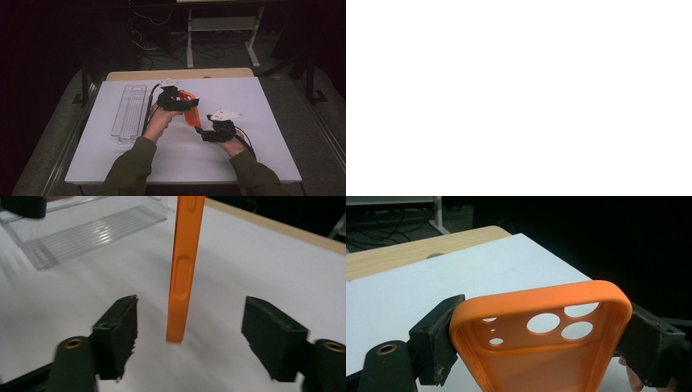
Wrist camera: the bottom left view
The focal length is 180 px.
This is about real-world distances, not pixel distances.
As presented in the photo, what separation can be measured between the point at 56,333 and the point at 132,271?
0.396ft

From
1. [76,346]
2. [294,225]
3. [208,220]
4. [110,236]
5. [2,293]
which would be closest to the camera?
[76,346]

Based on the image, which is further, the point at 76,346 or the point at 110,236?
the point at 110,236

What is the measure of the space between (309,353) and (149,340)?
141 millimetres

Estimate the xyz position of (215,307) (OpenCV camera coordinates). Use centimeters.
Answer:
(5.1, 1.6, 21.1)

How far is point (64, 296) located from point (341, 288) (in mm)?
360

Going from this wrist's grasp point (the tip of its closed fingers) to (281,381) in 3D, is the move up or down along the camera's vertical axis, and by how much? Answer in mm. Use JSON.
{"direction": "down", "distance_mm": 29}

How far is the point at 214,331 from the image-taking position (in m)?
0.189

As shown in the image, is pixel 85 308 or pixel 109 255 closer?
pixel 85 308

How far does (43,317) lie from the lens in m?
0.201

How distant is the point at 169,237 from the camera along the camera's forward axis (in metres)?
0.318

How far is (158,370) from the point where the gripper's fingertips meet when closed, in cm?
8.3

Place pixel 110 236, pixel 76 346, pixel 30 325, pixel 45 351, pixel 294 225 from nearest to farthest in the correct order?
pixel 76 346 → pixel 45 351 → pixel 30 325 → pixel 110 236 → pixel 294 225

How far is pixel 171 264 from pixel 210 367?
156 mm

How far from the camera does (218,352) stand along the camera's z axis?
0.173 metres

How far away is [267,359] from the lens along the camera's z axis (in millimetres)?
79

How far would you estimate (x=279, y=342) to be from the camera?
0.230 feet

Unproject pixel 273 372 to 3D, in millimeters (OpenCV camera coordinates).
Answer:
(43, 33, 74)

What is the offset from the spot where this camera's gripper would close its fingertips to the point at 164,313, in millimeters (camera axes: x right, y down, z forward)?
(-19, 16, 92)

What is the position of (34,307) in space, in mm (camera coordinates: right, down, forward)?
(-166, 16, 211)

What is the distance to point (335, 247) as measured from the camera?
34.7 cm

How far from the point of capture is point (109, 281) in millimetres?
241

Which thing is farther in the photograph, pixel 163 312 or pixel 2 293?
pixel 2 293

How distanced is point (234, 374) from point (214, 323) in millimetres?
56

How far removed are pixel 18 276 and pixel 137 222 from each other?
0.217 metres

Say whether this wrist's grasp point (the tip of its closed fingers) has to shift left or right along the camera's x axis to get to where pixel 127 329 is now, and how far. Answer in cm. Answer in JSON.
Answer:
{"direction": "left", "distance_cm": 2.9}

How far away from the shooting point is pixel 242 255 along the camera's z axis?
0.284m
